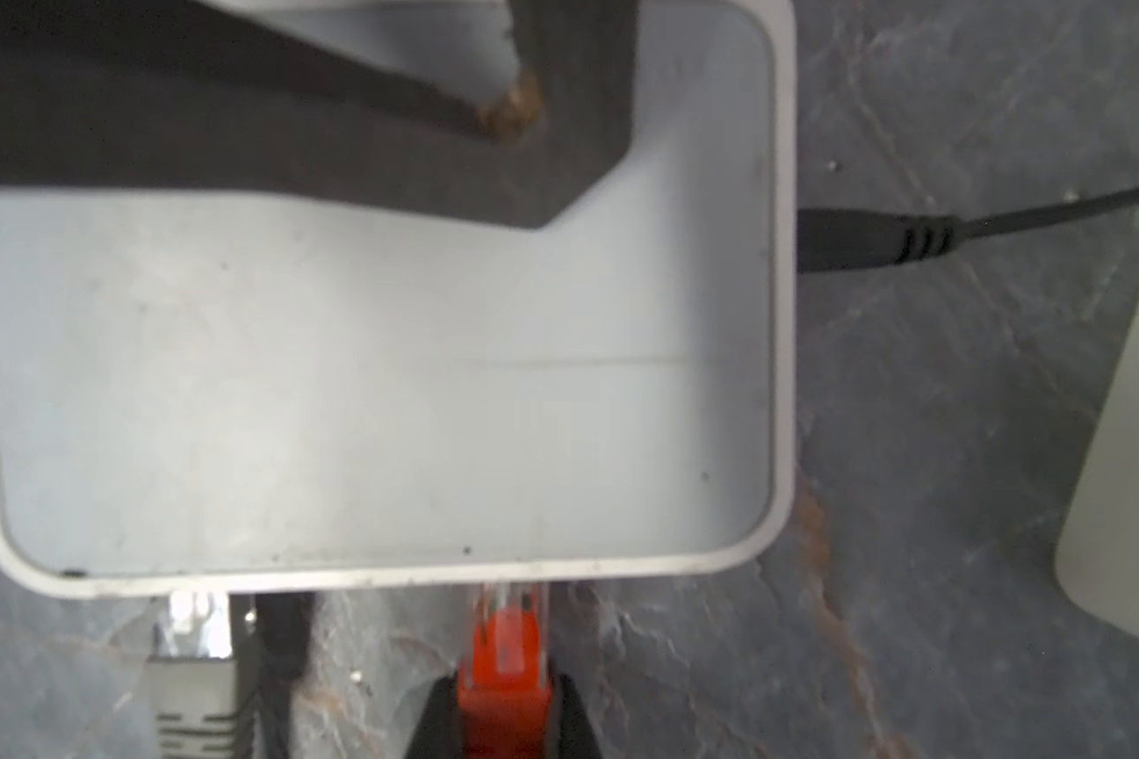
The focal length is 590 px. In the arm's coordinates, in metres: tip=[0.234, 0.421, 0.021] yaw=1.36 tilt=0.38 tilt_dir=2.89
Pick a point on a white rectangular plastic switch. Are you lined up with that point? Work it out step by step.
White rectangular plastic switch: pixel (375, 380)
Where the gripper would land: (487, 678)
Gap right in the picture ≈ -0.015 m
Gap up in the picture ≈ 0.051 m
Picture right, in the arm's axes = (cos(yaw), sin(yaw)) = (cos(1.36), sin(1.36)) = (0.209, 0.978)
Picture up, in the arm's axes = (-sin(yaw), cos(yaw)) = (-0.978, 0.209)
Move = gap right × picture right + gap up × picture up = -0.015 × (0.209, 0.978) + 0.051 × (-0.978, 0.209) = (-0.053, -0.004) m
Target = tip + move = (0.234, 0.421) + (-0.053, -0.004) = (0.181, 0.417) m
Distance to move = √((-0.053)² + (-0.004)²) = 0.053 m
Lined up (within 0.02 m)? 0.053 ≥ 0.02, so no
